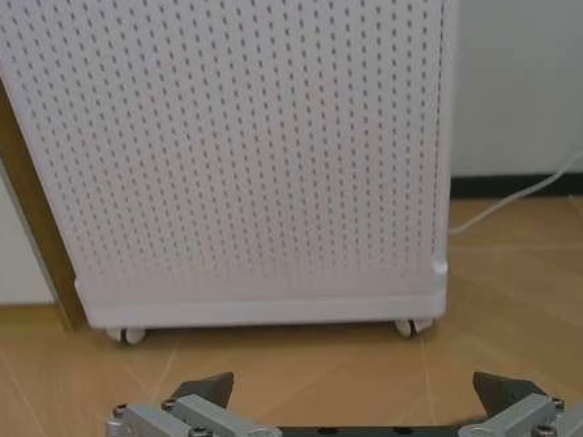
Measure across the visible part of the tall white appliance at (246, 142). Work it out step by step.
Physical span ≈ 53.8 cm
Edge pixels: (28, 142), (450, 142)
Span in pixels = 450 - 28 = 422 px
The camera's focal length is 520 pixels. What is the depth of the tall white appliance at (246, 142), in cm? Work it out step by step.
Depth = focal length × physical span / span in pixels = 520 × 53.8 / 422 = 66.3 cm
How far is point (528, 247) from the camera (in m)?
1.04
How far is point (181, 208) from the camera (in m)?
0.69
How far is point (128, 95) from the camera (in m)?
0.62
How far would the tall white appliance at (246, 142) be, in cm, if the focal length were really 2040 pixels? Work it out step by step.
Depth = focal length × physical span / span in pixels = 2040 × 53.8 / 422 = 260.1 cm
